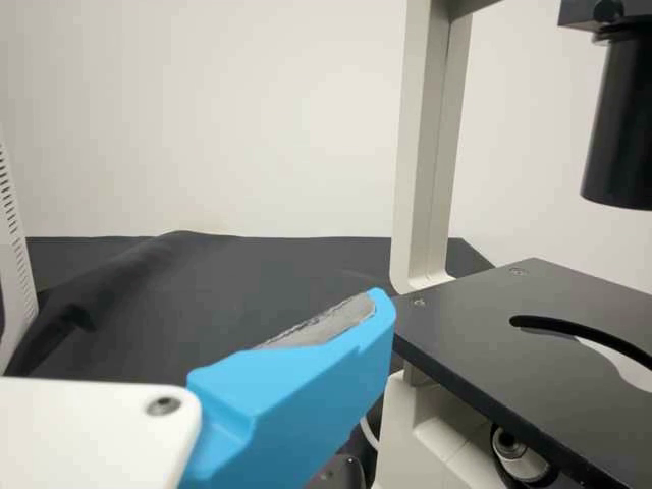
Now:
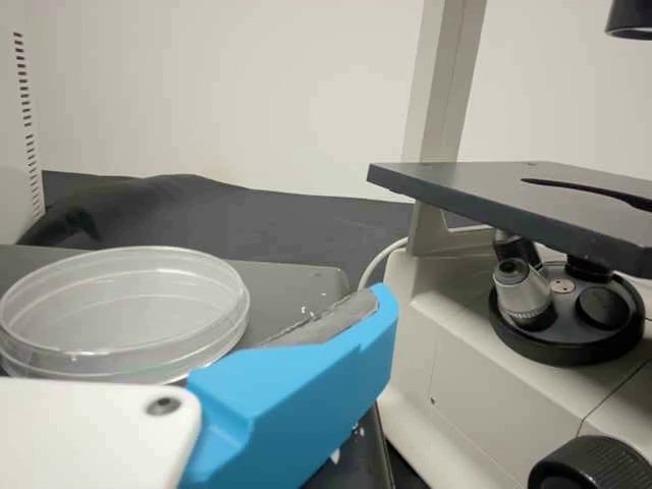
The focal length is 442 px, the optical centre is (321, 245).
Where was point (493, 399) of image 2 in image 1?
out of view
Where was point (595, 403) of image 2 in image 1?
out of view
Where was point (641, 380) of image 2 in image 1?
out of view
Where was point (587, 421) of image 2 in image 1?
out of view
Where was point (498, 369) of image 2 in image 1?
out of view
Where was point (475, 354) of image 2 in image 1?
out of view
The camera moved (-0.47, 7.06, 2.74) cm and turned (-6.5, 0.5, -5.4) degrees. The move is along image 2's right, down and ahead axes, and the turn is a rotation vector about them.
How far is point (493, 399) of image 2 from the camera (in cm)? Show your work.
Same point in image 1: out of view, so can't triangulate
Depth by eye ≈ 22.9 cm
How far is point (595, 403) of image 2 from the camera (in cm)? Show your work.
Same point in image 1: out of view, so can't triangulate
Depth by eye ≈ 19.4 cm
